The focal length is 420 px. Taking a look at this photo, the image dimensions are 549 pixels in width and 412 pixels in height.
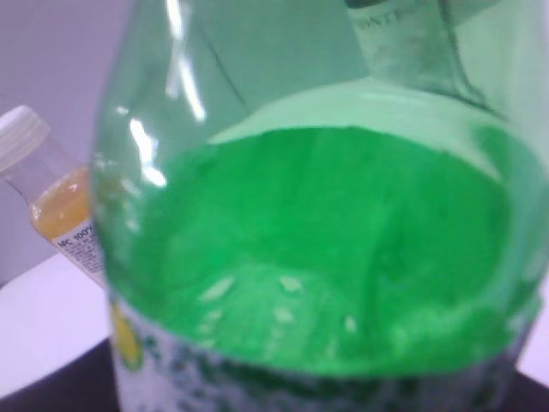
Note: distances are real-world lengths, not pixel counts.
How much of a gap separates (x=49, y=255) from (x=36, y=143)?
0.321m

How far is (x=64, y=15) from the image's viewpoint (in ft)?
1.307

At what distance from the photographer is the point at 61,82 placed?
0.428m

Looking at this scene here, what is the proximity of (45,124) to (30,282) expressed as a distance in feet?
0.946

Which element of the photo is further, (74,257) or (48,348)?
(48,348)

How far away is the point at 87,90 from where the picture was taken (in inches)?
17.24

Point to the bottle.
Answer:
[318, 232]

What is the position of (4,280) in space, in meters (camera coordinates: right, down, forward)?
(-0.328, 0.104, 0.512)

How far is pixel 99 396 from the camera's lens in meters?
0.063

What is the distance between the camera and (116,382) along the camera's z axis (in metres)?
0.068

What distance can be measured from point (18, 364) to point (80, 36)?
30.3 cm

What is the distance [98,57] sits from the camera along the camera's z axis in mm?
423

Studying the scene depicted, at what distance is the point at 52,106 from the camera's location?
0.438 meters

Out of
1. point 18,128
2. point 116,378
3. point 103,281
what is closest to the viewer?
point 116,378

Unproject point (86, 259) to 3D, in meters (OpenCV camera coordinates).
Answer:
(-0.118, 0.040, 0.261)

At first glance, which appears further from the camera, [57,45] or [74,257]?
[57,45]

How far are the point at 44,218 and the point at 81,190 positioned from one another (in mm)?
25

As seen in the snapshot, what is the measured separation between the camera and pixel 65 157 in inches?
9.89
